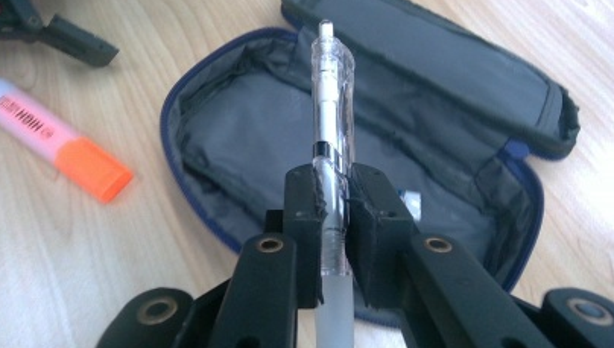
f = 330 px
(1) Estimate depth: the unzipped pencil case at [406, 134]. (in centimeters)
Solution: 22.5 centimeters
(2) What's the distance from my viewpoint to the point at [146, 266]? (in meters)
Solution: 0.190 meters
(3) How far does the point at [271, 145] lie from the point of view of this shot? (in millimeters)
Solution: 214 millimeters
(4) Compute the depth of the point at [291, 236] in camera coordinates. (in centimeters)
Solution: 7.4 centimeters
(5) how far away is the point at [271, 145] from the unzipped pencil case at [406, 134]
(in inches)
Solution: 3.6 inches
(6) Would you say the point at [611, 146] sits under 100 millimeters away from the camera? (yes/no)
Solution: no
